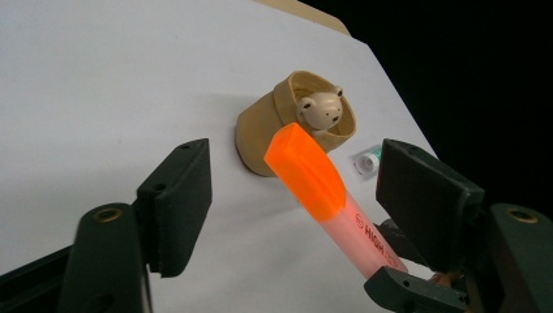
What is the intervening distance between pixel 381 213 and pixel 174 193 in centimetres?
31.9

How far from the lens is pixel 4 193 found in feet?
0.491

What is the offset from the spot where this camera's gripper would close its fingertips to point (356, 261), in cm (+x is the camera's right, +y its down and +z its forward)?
(3.1, 4.5, 2.8)

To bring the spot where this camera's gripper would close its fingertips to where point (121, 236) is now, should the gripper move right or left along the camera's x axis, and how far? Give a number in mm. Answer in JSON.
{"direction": "left", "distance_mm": 44}

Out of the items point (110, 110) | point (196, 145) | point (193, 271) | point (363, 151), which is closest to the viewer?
point (196, 145)

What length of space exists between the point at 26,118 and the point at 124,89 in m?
0.067

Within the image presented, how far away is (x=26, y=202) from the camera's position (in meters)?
0.153

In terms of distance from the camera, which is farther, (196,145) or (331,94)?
(331,94)

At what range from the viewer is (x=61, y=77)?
19.7 cm

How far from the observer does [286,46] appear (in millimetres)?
408

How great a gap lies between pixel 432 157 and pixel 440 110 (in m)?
0.820

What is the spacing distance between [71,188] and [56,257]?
0.428ft

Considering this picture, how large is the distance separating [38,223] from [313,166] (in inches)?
5.95

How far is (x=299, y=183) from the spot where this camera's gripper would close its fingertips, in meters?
0.006

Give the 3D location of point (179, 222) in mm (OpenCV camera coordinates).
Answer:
(-26, 17, 75)

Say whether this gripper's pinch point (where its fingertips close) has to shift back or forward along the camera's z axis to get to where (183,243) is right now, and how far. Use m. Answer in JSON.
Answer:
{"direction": "back", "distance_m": 0.037}

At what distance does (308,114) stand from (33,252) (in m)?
0.174

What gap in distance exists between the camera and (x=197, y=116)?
0.251 meters

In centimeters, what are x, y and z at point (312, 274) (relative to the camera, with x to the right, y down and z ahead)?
(3.1, 10.0, 24.0)

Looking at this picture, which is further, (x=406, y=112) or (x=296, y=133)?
(x=406, y=112)

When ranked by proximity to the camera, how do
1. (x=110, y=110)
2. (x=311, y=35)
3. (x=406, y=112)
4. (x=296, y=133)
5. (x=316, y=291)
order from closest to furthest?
(x=296, y=133)
(x=110, y=110)
(x=316, y=291)
(x=311, y=35)
(x=406, y=112)

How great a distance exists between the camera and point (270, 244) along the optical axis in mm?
231

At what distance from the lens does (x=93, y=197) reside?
17.3 centimetres

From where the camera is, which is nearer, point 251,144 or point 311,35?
point 251,144

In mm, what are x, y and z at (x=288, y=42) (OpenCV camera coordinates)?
(19, -169, 419)

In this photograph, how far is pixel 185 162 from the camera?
0.283 ft

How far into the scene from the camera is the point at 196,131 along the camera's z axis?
243 mm
